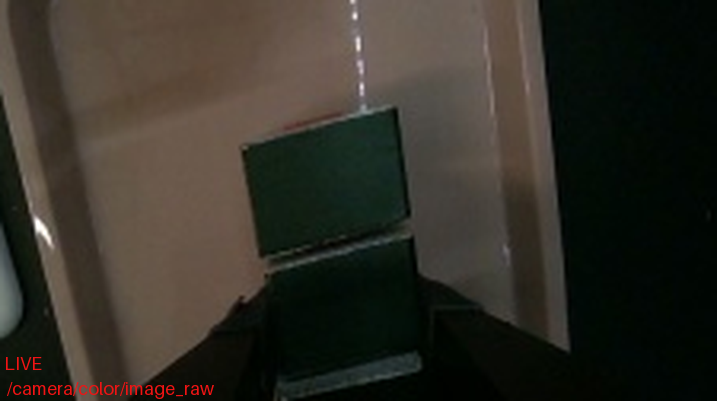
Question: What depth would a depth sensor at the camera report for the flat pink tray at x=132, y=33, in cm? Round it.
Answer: Maybe 15 cm.

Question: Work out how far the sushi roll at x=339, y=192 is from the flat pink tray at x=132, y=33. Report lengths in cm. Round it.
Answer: Roughly 8 cm in a straight line.

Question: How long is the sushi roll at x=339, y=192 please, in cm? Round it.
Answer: I'd guess 3 cm.

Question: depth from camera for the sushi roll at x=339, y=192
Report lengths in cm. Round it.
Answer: That's 11 cm.

